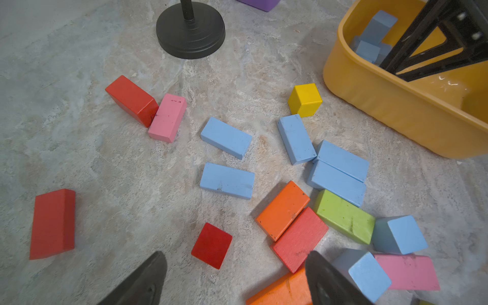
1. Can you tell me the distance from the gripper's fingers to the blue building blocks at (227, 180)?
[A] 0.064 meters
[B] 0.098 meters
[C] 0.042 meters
[B] 0.098 meters
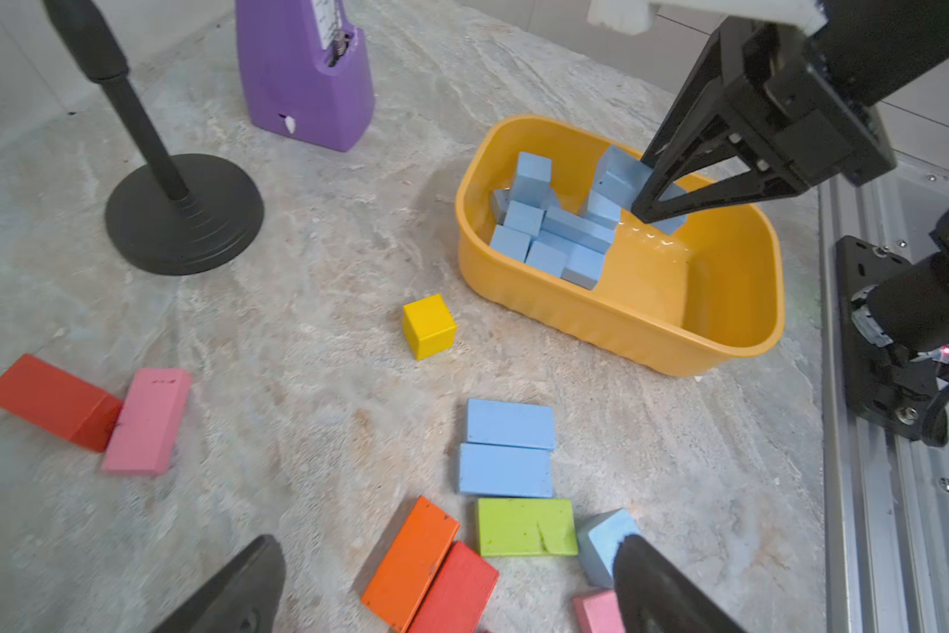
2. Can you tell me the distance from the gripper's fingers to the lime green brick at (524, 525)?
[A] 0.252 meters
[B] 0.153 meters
[B] 0.153 meters
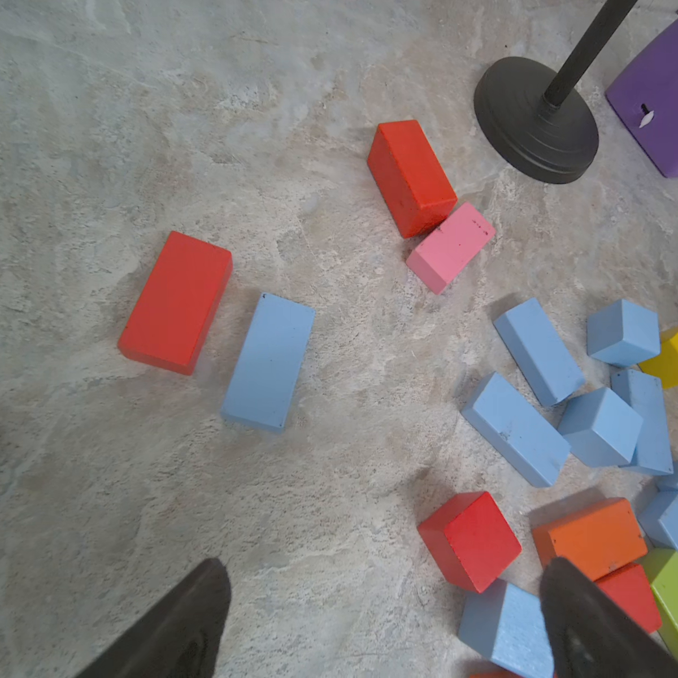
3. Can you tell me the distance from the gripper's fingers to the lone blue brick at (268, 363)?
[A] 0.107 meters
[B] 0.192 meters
[A] 0.107 meters
